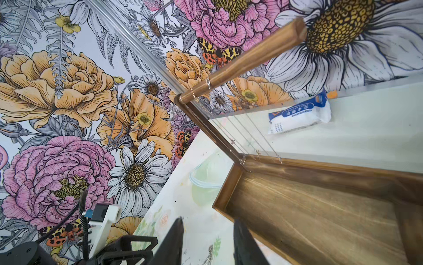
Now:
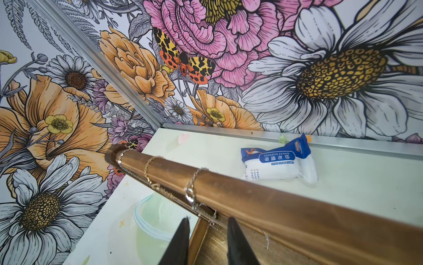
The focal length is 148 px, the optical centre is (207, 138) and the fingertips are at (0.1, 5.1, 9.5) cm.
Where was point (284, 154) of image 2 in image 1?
[303, 106]
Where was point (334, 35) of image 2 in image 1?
out of view
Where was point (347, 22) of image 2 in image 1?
out of view
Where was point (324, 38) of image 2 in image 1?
[314, 1]
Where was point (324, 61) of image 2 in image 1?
[321, 17]
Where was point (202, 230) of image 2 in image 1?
[237, 174]
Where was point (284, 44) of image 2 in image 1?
[286, 16]
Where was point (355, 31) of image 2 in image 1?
out of view
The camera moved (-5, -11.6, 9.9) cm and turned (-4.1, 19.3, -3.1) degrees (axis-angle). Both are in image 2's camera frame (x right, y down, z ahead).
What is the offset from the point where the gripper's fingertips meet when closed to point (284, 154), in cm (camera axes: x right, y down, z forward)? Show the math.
Match in image 1: (303, 106)
Lens distortion: small, but non-square pixels can throw off triangulation
Depth ≈ 29.4 cm
Right of the camera ≈ 15.3 cm
Down from the camera ≈ 3.0 cm
Offset = (right, down, depth) − fingertips = (15.3, 3.0, 29.4) − (0.1, 5.1, 9.5) = (15.2, -2.1, 19.9) cm
Would the fingertips close on that exact spot? no
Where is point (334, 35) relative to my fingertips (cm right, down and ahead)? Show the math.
Match in image 1: out of view, so can't triangulate
Depth ≈ 19.4 cm
Right of the camera ≈ 16.7 cm
Down from the camera ≈ -12.6 cm
Offset = (right, down, depth) − fingertips = (16.7, -12.6, 19.4) − (0.1, 5.1, 9.5) = (16.6, -17.7, 9.9) cm
Would the fingertips close on that exact spot? no
